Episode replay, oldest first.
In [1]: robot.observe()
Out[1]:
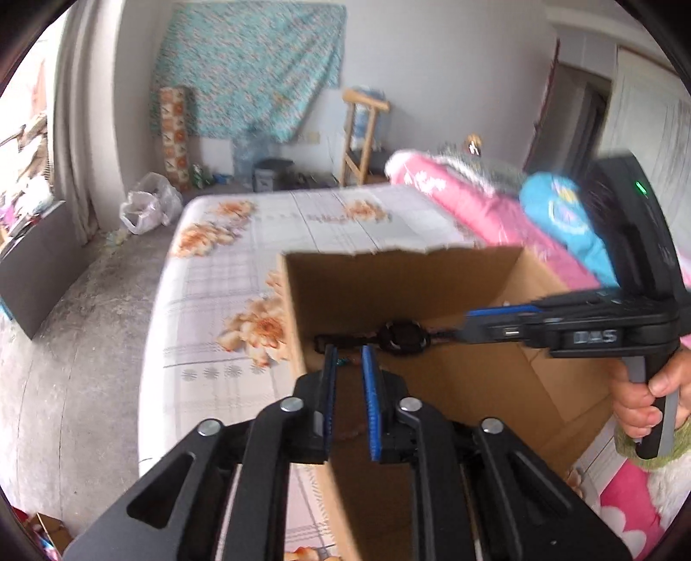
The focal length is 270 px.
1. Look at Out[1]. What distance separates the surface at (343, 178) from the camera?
140.7 centimeters
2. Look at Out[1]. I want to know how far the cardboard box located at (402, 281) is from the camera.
24.8 centimeters
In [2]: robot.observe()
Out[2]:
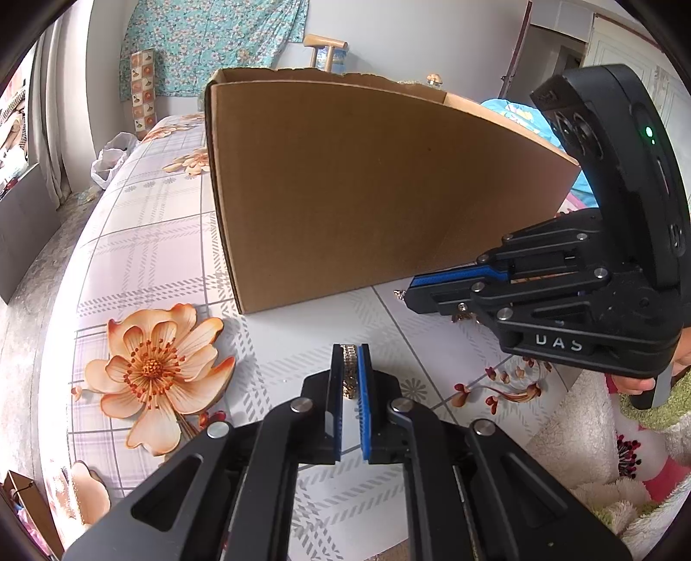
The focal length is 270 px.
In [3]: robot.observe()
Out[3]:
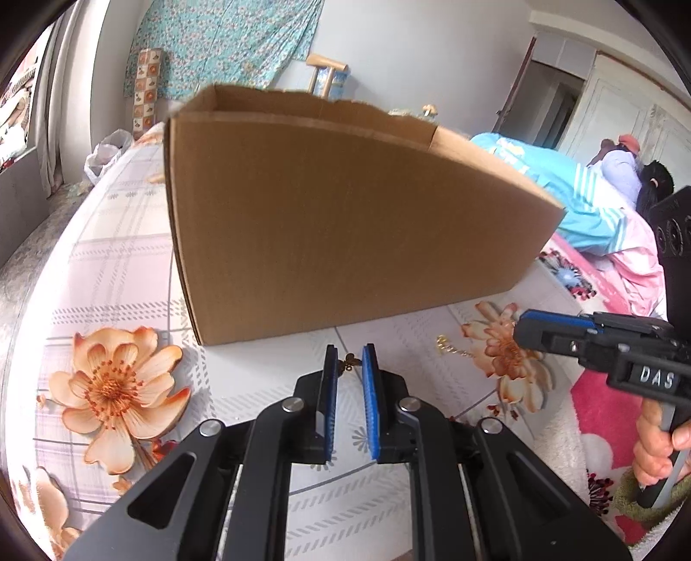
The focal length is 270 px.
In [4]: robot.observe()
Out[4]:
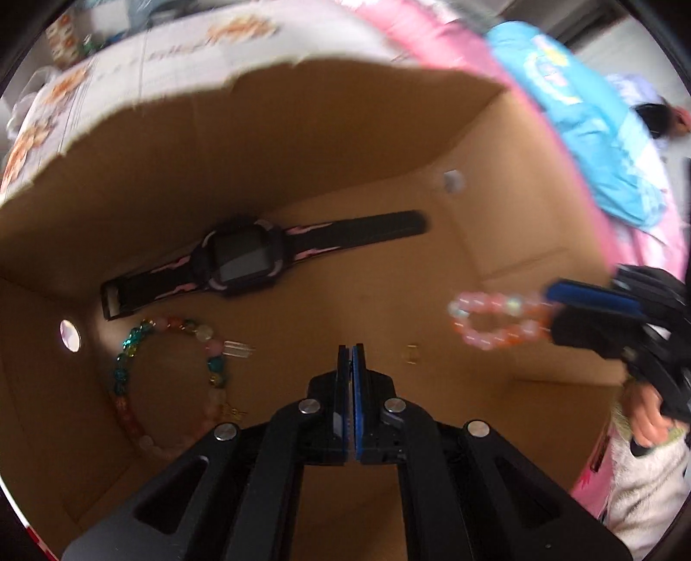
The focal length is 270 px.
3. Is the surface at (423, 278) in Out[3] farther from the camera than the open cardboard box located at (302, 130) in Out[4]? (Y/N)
Y
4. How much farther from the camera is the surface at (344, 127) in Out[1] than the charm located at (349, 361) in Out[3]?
163.6 centimeters
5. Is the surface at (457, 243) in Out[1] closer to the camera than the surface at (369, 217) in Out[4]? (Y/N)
N
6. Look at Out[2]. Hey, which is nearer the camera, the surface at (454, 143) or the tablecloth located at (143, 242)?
The surface at (454, 143)
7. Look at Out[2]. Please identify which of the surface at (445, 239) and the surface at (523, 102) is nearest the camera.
The surface at (445, 239)
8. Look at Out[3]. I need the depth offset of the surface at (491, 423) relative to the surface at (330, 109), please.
-18.0 centimeters
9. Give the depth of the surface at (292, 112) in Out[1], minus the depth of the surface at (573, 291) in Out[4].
150.1 centimeters
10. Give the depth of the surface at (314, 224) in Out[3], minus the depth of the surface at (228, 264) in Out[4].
-4.0 centimeters
